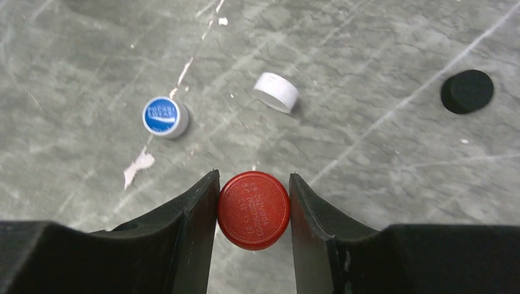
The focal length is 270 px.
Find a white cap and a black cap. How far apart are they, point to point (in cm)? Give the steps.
White cap: at (277, 92), depth: about 17.3 cm
Black cap: at (467, 91), depth: about 18.2 cm
Difference in the image plane: about 13.2 cm
Depth difference = 18.2 - 17.3 = 0.9 cm
Total distance = sqrt(difference in the image plane^2 + depth difference^2) = sqrt(13.2^2 + 0.9^2) = 13.2 cm
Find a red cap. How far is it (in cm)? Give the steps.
Pixel: (253, 210)
Opposite edges: (253, 171), (253, 250)
Size in pixels = 250 - 171 = 79 px
Actual size: about 4.0 cm
Distance from the camera = focal length * actual size / size in pixels = 270 * 4.0 / 79 = 13.7 cm
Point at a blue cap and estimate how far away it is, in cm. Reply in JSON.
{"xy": [165, 116], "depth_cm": 19.2}
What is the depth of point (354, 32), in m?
0.201
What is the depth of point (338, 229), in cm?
7.2
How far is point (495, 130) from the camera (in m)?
0.189
